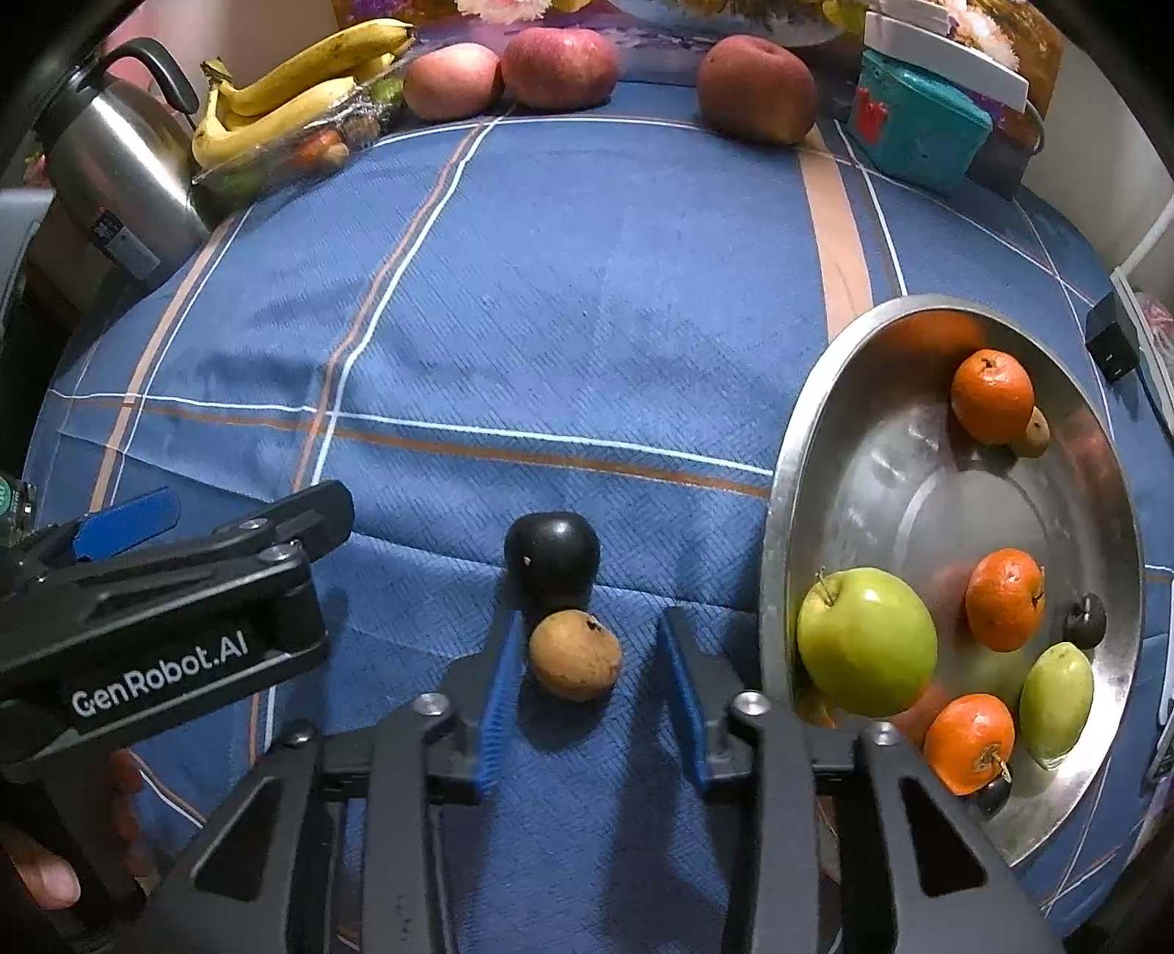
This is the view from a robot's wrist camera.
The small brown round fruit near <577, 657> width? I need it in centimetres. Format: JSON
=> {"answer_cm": 2.6}
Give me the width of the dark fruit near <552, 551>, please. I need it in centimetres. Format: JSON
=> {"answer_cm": 2.6}
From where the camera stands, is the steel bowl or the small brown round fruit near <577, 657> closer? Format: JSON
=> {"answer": "small brown round fruit"}
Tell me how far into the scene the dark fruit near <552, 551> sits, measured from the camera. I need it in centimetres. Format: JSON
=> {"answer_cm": 12.1}
